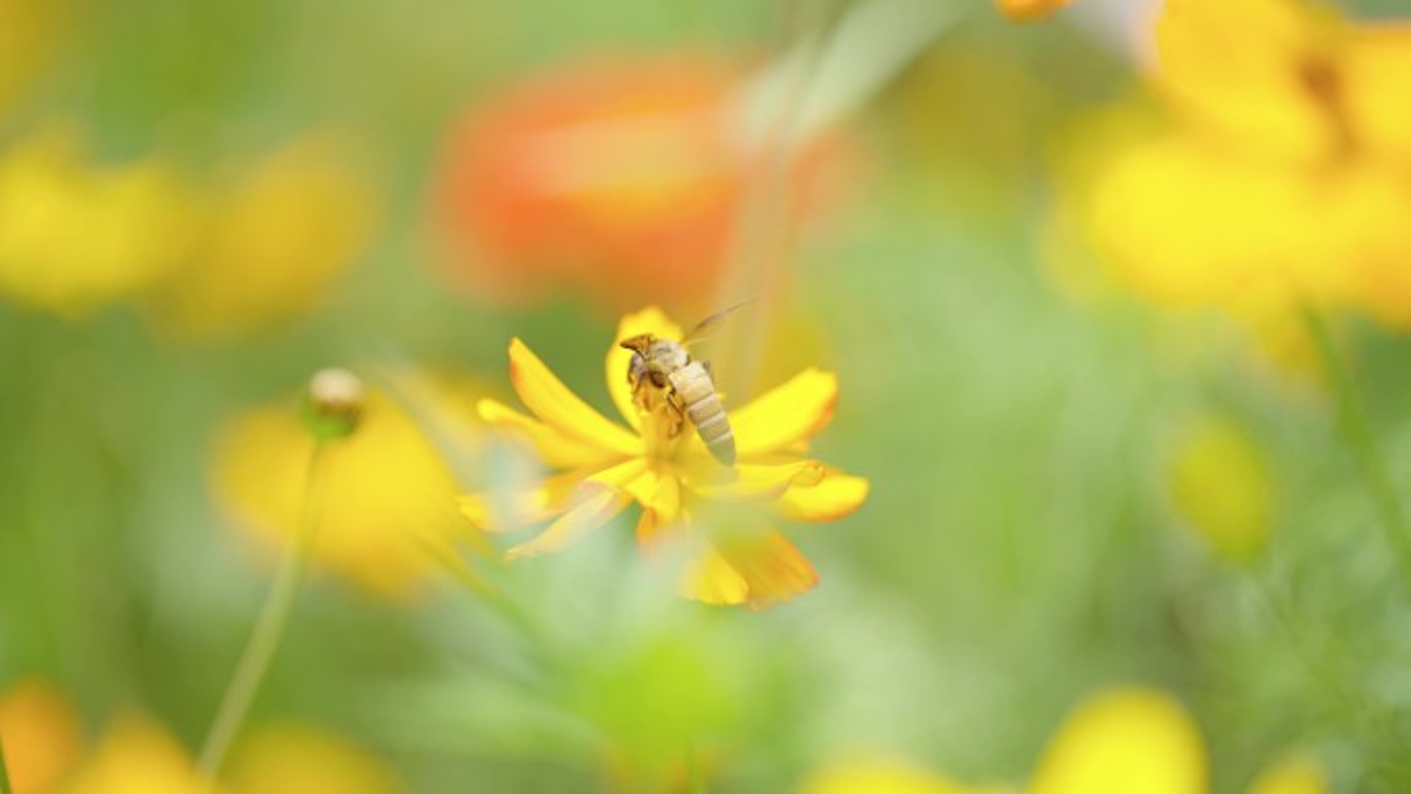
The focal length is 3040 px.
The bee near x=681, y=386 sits 28 centimetres from the camera.
